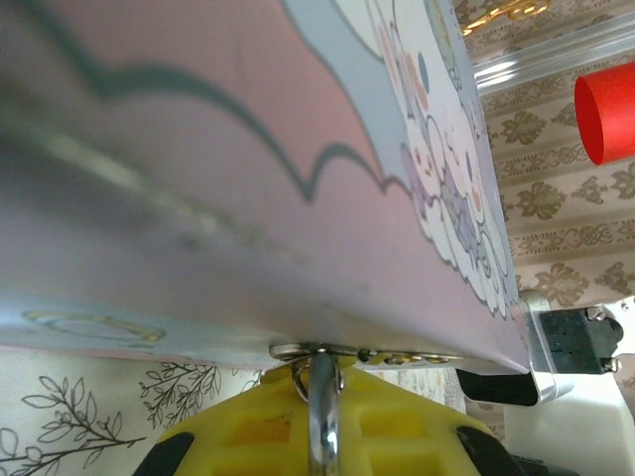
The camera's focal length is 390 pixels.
Q1. Give me the range from the camera to the thin shackle near (320, 446). [centimetres]
A1. roughly 6 centimeters

Q2. Need depth of the spot at (437, 419) from the camera. [centimetres]
A2. roughly 6 centimeters

Q3. i need the depth for the spot at (185, 384)
[centimetres]
A3. roughly 11 centimeters

